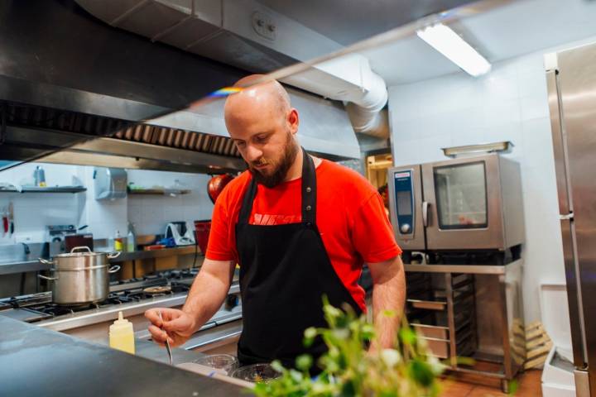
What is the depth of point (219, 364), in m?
1.102
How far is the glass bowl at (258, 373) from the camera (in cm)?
89.8
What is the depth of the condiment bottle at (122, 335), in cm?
127.6
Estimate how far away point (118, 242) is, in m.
4.496
